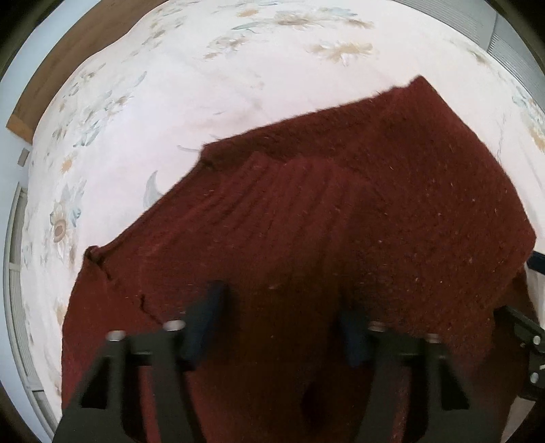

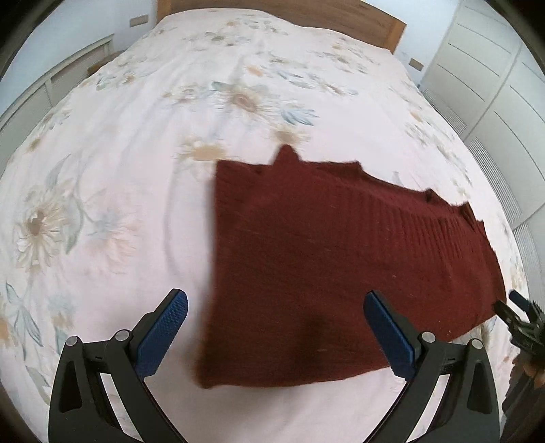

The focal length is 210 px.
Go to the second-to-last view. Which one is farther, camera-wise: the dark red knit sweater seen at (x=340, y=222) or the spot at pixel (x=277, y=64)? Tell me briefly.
the spot at pixel (x=277, y=64)
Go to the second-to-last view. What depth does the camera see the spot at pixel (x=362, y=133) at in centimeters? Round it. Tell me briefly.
Roughly 12 centimeters.
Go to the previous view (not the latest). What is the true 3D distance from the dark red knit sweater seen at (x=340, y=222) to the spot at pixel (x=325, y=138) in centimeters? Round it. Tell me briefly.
Approximately 6 centimeters.
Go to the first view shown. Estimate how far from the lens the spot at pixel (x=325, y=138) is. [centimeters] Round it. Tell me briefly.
Looks like 12 centimeters.
